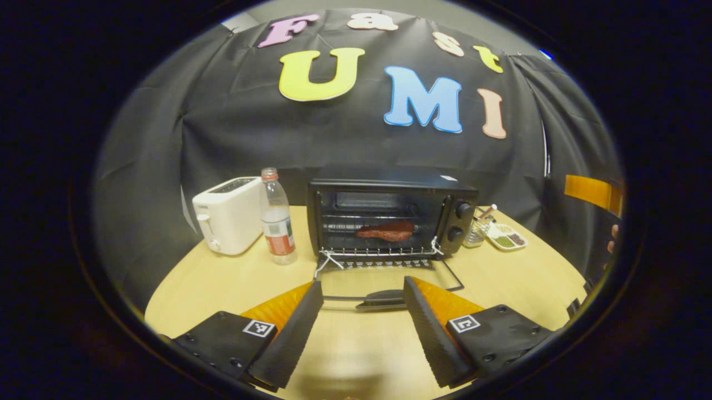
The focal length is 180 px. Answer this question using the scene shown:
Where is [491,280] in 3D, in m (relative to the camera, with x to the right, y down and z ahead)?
(0.323, 0.209, 0.295)

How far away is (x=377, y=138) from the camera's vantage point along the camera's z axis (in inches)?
25.19

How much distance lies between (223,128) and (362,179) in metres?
0.662

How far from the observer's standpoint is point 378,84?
21.65 inches

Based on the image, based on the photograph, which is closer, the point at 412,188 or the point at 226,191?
the point at 412,188

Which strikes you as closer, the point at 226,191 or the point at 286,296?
the point at 286,296

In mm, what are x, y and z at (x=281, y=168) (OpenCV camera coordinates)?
(-293, -158, 642)

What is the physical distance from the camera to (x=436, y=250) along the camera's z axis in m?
0.357

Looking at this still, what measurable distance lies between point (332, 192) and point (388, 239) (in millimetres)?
170

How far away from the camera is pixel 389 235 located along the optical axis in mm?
378

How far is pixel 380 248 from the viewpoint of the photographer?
0.391 meters

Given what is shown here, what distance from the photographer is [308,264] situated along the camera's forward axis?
0.384m

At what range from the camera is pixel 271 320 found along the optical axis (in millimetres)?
74

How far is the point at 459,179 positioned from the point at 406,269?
22.73 inches

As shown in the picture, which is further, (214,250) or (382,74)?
(382,74)

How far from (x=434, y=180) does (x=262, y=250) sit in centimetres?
47.6

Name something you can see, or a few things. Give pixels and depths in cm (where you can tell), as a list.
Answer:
- black electric oven (389, 213)
- clear bottle (277, 222)
- small container (477, 230): 41.0 cm
- white toaster (228, 222): 33.2 cm

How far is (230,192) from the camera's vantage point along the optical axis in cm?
35.3
